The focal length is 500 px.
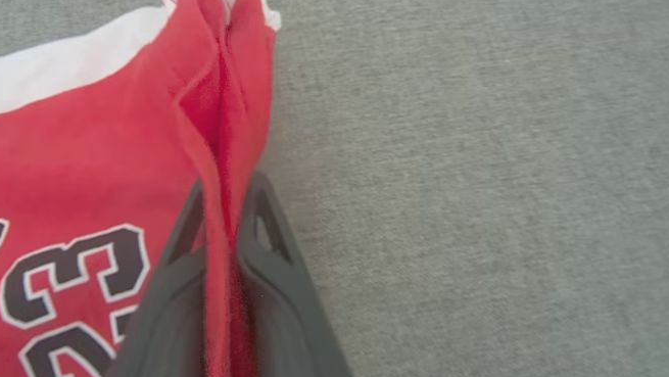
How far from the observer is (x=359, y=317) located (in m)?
0.14

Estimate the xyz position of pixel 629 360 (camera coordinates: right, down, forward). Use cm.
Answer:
(8.0, 4.7, 15.1)

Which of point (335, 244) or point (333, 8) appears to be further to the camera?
point (333, 8)

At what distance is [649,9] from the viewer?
7.71 inches

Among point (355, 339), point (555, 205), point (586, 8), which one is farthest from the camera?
point (586, 8)

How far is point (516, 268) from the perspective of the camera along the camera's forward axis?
0.505ft

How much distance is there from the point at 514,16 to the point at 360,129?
72 mm

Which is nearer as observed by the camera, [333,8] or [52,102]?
[52,102]

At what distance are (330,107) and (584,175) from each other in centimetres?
8.0

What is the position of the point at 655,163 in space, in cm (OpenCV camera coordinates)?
(10.0, -0.8, 17.3)

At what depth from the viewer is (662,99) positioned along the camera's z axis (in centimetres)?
18.2

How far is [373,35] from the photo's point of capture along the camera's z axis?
173 millimetres

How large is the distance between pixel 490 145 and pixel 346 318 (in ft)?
0.23

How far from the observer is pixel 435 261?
151mm

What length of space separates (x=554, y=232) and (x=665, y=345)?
1.65 inches

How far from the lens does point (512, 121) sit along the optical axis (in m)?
0.17

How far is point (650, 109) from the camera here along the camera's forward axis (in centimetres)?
18.0

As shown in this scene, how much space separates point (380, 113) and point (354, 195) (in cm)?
2.9

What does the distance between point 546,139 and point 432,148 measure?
3.7 centimetres

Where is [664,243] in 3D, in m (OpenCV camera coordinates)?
(0.097, 0.016, 0.164)

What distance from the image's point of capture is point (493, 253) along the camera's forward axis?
0.506 feet

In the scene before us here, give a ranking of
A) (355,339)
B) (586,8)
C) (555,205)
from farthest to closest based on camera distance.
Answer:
(586,8), (555,205), (355,339)

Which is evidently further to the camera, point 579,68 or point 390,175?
point 579,68
